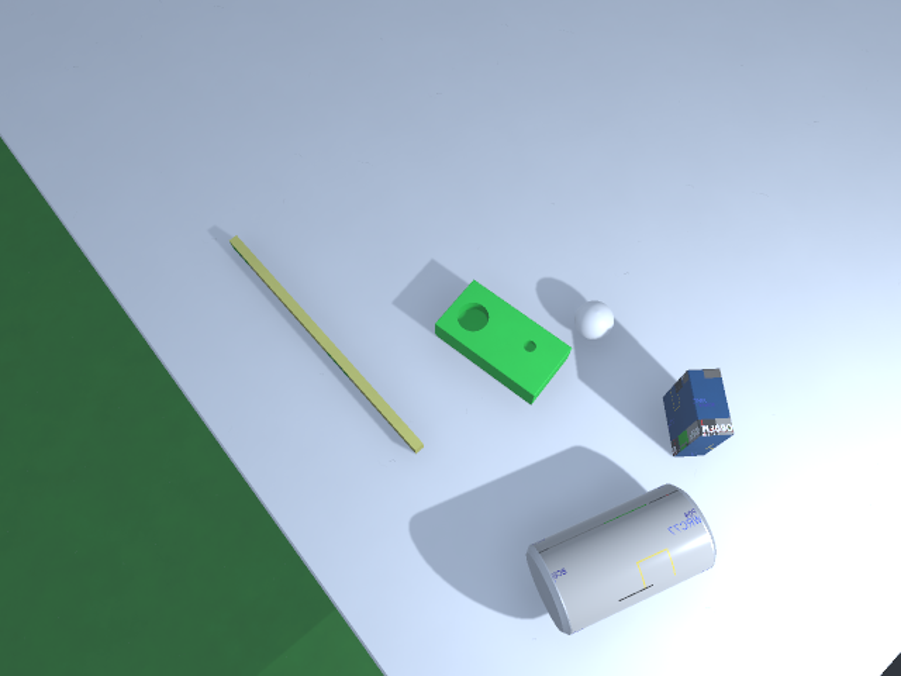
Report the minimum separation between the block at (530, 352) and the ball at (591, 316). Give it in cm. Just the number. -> 2.0
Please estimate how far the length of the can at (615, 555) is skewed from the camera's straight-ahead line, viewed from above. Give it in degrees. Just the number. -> 67
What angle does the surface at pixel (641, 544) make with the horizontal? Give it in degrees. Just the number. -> 3
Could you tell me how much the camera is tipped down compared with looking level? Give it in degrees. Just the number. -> 67
